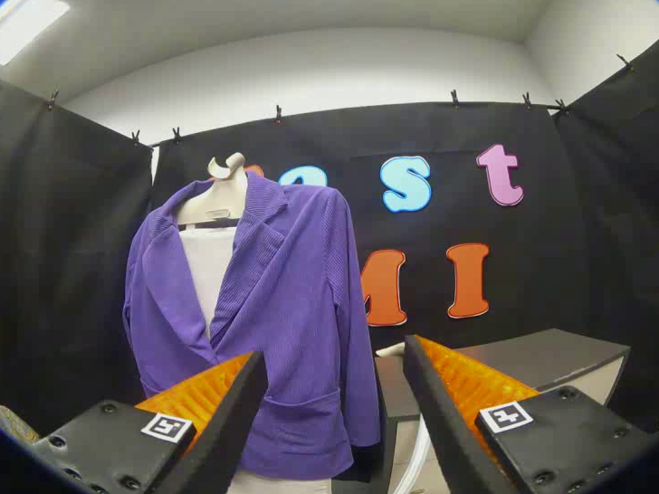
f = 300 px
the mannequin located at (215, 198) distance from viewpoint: 0.506 meters
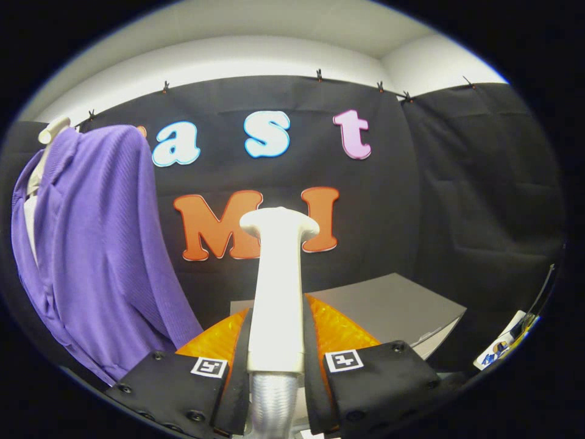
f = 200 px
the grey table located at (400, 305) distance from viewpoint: 0.430 meters
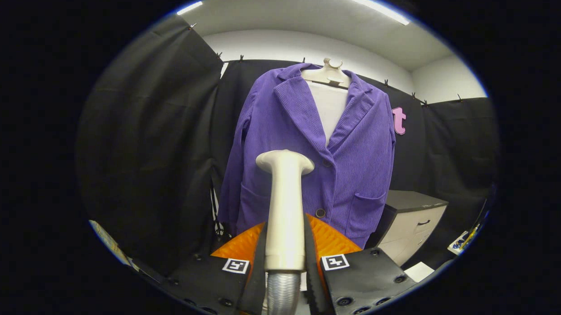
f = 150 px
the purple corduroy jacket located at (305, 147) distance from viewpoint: 0.312 meters
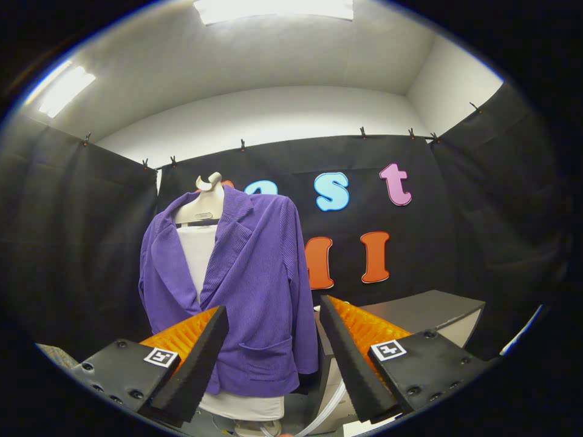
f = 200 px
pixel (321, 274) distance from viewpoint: 1.041 meters
